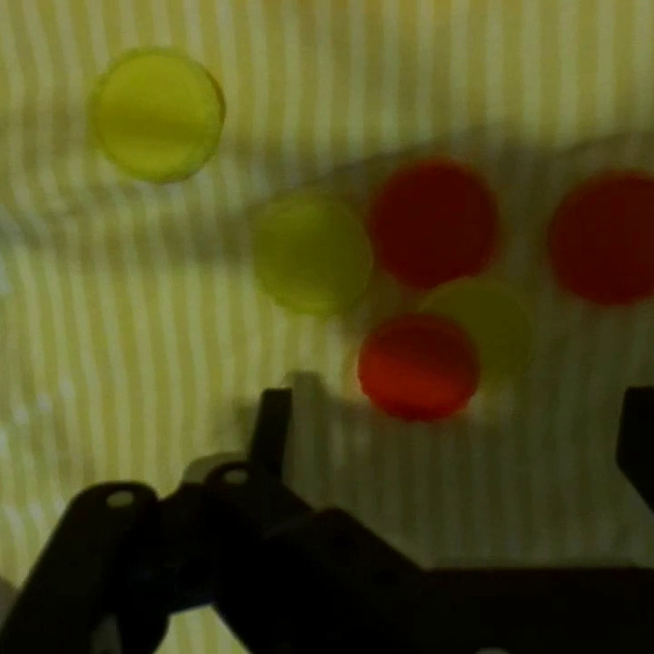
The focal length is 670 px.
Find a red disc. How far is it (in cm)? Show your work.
Pixel: (432, 221)
Endpoints: (372, 240), (495, 204)
Size in the image = sqrt((495 - 372)**2 + (240 - 204)**2) = 128 px
True size ~ 3.2 cm
Depth = focal length * true size / size in the image = 670 * 3.2 / 128 = 16.8 cm
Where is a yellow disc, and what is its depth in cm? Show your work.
Pixel: (158, 107)
Endpoints: (157, 49), (157, 181)
Size in the image = 181 - 49 = 132 px
True size ~ 3.2 cm
Depth = focal length * true size / size in the image = 670 * 3.2 / 132 = 16.2 cm
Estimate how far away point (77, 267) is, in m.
0.183
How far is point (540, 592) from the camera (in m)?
0.091
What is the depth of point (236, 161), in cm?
16.8
